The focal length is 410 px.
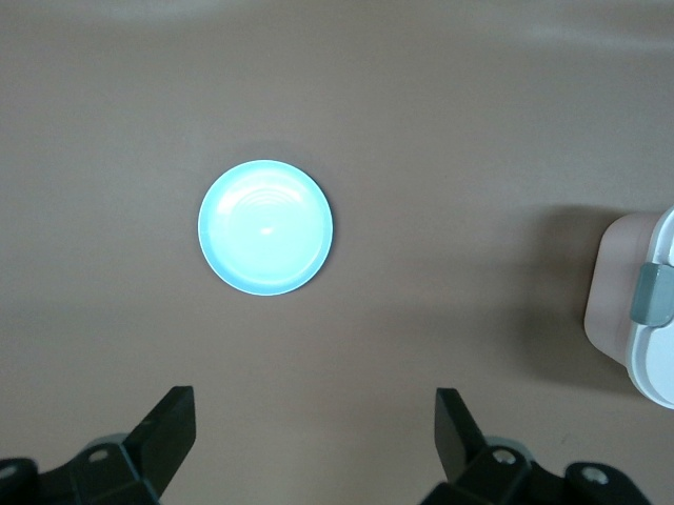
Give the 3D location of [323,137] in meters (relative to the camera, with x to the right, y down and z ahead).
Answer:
(-0.023, -0.165, 0.562)

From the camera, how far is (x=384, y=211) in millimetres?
569

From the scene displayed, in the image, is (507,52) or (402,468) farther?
(402,468)

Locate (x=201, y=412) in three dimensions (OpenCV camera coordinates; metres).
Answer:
(-0.206, 0.232, 0.604)

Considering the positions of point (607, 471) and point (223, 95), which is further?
point (223, 95)

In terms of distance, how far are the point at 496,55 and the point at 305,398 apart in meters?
0.55

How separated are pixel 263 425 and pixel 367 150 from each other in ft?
1.40

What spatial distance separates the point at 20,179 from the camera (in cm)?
57.9

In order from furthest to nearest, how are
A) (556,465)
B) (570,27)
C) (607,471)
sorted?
1. (556,465)
2. (570,27)
3. (607,471)

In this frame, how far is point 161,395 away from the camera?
1.980 ft

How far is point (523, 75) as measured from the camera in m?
0.55

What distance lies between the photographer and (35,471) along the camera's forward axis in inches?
3.98

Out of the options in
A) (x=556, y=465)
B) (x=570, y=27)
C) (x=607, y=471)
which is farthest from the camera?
(x=556, y=465)

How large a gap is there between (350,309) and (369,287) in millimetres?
42

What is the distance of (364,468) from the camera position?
60.5 cm

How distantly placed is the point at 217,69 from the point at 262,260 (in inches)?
10.60

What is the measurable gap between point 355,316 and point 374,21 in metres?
0.40

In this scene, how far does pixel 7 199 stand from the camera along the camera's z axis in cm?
58.2

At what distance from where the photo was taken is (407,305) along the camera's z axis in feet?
1.91

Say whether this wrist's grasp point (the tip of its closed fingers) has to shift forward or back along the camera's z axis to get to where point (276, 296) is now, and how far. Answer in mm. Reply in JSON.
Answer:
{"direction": "forward", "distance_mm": 420}

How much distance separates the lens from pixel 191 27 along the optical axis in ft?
1.81

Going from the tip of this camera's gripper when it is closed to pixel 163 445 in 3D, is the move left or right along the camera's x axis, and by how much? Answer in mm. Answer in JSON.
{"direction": "left", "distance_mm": 44}

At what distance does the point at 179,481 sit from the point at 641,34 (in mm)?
909

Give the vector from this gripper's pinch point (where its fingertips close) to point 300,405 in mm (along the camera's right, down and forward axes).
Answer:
(-48, 156, 434)

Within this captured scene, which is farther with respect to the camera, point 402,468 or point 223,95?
point 402,468

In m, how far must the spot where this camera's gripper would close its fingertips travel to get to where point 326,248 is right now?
0.40

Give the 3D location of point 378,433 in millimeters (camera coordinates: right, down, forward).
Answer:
(56, 261, 599)
